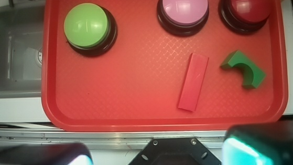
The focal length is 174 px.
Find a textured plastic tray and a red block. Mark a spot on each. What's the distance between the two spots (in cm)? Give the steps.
Textured plastic tray: at (130, 104), depth: about 28.4 cm
Red block: at (193, 82), depth: about 27.3 cm
Gap across the image: about 10.7 cm
Depth gap = 28.4 - 27.3 = 1.1 cm
Distance = sqrt(gap across the image^2 + depth gap^2) = sqrt(10.7^2 + 1.1^2) = 10.8 cm
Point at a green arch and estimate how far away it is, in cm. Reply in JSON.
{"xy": [243, 68], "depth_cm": 28.0}
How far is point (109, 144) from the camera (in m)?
0.28
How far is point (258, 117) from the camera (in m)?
0.28
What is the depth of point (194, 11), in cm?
25.8
